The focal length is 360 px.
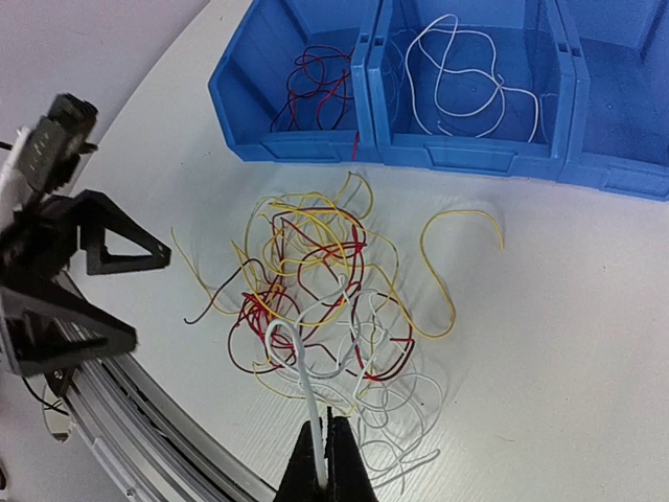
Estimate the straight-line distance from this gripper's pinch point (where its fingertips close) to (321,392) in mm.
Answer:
213

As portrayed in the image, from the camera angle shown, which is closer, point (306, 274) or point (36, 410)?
point (306, 274)

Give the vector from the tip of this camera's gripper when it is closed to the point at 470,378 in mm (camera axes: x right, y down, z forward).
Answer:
(115, 48, 165)

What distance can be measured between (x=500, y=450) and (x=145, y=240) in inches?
12.59

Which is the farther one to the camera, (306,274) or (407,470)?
(306,274)

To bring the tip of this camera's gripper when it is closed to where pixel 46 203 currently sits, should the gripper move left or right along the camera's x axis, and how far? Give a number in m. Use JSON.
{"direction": "left", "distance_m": 0.188}

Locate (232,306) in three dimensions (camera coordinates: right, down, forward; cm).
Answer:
(-9.4, 5.5, 34.8)

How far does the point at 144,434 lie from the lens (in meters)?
0.33

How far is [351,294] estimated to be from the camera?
1.023 feet

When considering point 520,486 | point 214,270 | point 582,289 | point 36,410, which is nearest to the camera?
point 520,486

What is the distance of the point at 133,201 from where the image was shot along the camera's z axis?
452 mm

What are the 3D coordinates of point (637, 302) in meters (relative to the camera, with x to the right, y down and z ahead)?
(0.263, 0.043, 0.224)

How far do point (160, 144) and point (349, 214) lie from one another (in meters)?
0.32

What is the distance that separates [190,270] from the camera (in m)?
0.38

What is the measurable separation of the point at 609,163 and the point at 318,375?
0.987 feet

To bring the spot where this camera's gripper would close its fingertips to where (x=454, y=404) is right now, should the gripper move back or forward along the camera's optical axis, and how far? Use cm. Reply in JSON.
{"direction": "forward", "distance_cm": 16.3}

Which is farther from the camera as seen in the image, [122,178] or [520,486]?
[122,178]

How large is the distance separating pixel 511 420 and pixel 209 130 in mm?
467

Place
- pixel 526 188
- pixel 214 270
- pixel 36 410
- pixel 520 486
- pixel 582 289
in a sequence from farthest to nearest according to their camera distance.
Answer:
1. pixel 36 410
2. pixel 214 270
3. pixel 526 188
4. pixel 582 289
5. pixel 520 486

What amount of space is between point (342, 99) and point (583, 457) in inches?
16.57

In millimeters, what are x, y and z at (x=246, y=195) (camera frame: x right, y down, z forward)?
(-89, -62, 383)

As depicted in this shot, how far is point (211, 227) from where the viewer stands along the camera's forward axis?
0.39m

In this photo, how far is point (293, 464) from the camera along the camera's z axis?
0.07 m

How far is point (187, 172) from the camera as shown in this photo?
1.403ft

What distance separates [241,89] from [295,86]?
0.10m

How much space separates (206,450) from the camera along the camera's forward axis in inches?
12.23

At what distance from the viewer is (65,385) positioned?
1.241 ft
